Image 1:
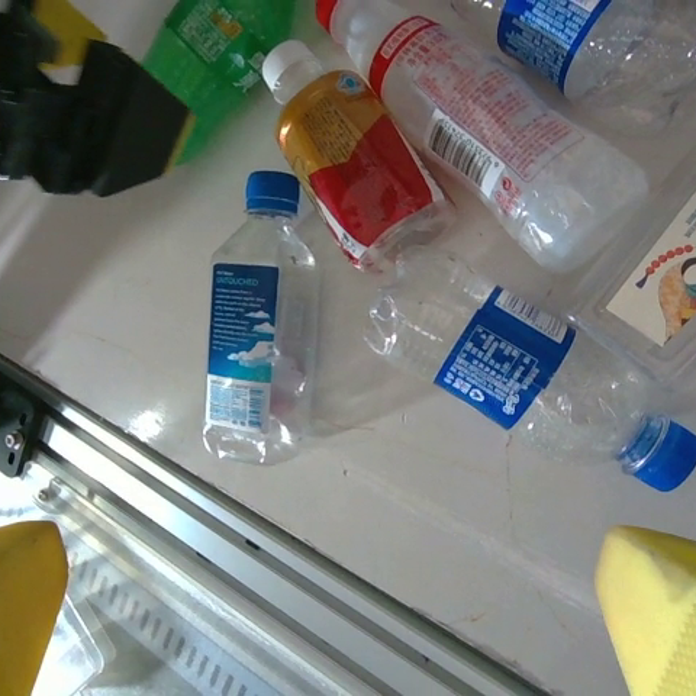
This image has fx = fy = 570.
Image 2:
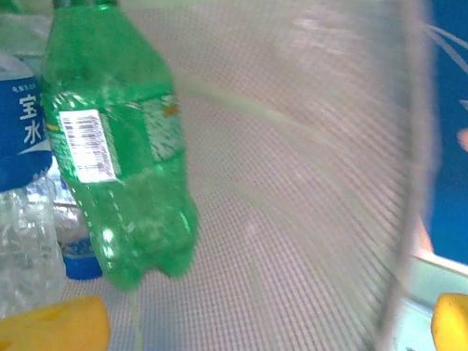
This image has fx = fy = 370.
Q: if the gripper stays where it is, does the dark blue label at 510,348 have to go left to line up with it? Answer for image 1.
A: Yep.
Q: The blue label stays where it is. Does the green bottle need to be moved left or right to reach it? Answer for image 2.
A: Left.
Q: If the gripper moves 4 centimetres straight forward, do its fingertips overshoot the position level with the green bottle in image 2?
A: Nope.
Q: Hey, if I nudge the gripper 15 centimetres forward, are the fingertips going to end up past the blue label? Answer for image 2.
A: Yep.
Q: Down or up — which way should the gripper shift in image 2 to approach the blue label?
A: Up.
